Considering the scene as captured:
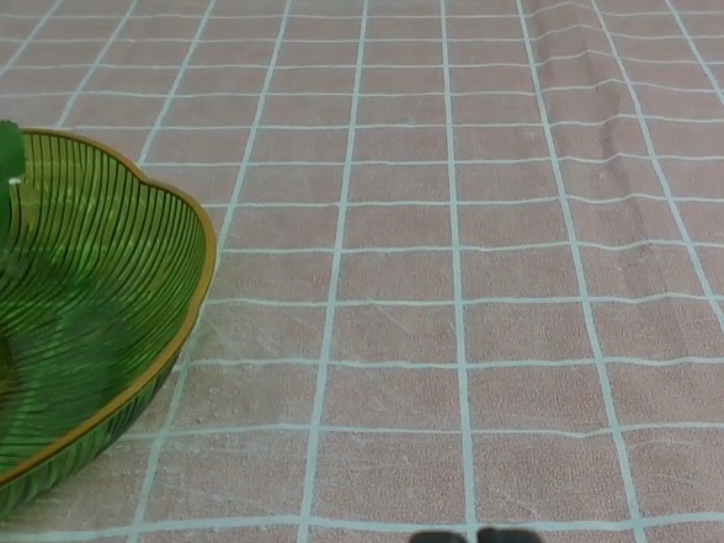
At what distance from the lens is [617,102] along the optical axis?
56.5 cm

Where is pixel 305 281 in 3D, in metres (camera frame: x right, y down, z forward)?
(-0.021, 0.004, 0.431)

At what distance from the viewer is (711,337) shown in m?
0.392

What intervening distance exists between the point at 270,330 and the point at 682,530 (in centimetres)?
16.3

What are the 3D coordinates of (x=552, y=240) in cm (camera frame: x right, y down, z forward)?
(7.8, -1.3, 45.2)

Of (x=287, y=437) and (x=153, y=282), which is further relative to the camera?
(x=153, y=282)

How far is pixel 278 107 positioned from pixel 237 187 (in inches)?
3.36

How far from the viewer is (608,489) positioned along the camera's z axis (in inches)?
12.85

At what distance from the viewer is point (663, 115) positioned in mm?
554

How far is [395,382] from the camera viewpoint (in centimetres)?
37.4

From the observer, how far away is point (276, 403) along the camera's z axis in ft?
1.201

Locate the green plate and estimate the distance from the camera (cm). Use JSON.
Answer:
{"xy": [117, 269], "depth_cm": 42.5}

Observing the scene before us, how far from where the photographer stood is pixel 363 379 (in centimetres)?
37.6

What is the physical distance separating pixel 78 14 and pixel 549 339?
1.386 ft

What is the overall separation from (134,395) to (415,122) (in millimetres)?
275

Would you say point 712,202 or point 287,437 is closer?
point 287,437

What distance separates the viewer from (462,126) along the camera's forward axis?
548mm

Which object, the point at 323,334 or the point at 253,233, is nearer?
the point at 323,334
